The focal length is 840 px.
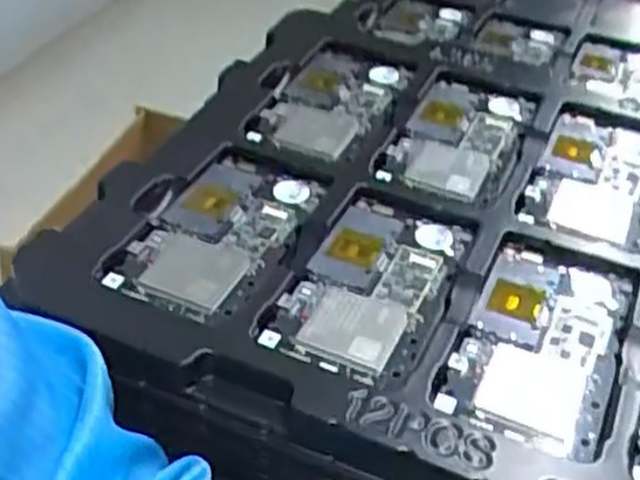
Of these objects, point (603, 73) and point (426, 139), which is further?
point (603, 73)

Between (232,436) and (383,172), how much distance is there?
0.611ft

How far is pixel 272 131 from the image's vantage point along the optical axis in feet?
1.667

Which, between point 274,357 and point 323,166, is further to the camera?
point 323,166

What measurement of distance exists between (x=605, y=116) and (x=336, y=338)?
0.267 metres

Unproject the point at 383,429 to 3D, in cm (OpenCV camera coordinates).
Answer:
(2.6, 7.7, 33.9)

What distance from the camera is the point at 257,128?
0.508 meters

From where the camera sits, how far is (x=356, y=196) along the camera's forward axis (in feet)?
1.532

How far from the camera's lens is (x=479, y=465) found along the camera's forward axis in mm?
328

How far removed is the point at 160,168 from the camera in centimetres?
45.2

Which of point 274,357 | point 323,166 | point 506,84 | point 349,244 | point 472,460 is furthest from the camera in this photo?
point 506,84

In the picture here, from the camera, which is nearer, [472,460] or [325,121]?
[472,460]

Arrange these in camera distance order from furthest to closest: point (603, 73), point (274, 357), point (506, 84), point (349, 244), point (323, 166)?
point (603, 73) > point (506, 84) > point (323, 166) > point (349, 244) > point (274, 357)

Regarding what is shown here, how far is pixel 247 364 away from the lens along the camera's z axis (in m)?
0.365

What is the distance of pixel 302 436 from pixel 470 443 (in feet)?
0.228

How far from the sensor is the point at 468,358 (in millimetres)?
382

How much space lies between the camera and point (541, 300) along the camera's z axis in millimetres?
412

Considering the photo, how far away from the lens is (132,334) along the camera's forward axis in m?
0.369

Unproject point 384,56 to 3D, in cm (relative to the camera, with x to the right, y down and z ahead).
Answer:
(4.7, -13.3, 60.4)

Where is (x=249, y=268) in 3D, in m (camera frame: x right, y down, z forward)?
(-0.035, 0.014, 0.421)

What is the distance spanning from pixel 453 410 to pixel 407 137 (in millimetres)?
214

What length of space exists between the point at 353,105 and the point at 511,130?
104 mm

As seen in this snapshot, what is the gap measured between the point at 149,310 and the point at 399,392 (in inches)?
4.72
